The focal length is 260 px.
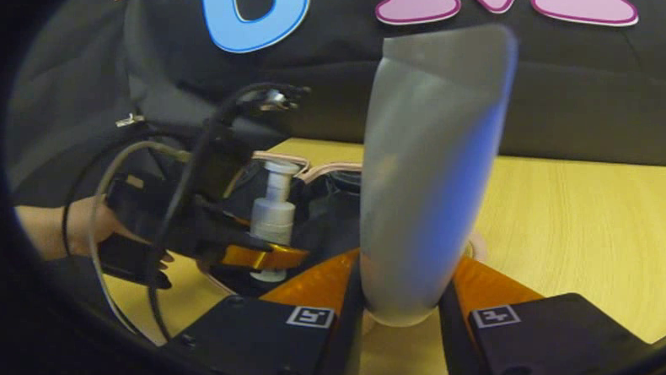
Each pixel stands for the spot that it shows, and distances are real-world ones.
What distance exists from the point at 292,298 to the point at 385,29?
1.265 ft

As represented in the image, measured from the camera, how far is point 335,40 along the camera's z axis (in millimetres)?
358

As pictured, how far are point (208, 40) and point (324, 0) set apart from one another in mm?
320

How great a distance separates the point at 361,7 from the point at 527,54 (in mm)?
258

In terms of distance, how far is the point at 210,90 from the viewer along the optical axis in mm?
528

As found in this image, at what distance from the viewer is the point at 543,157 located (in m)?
0.33

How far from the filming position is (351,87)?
43.0cm

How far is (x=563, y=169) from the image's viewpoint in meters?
0.29

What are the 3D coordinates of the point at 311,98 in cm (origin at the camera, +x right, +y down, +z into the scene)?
(-5.3, -20.7, 50.7)

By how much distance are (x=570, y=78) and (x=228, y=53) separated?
668 mm

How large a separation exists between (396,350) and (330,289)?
0.15 m

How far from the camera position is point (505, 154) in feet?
1.22

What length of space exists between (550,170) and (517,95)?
15.9cm

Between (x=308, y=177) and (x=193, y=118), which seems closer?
(x=308, y=177)

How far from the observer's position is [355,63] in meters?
0.38

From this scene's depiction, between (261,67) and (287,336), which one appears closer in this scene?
(287,336)

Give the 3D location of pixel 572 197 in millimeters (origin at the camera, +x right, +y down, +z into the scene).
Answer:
(336, 27, 243)

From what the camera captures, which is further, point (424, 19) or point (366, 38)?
point (366, 38)

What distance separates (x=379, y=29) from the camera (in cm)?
30.8

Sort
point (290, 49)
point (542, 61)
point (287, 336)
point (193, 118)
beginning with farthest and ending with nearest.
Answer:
point (193, 118) > point (290, 49) > point (542, 61) > point (287, 336)

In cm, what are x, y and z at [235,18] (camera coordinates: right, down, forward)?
(-25.8, -40.2, 40.1)

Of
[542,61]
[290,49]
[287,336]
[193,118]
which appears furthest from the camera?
[193,118]

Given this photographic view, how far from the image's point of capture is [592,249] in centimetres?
16.8
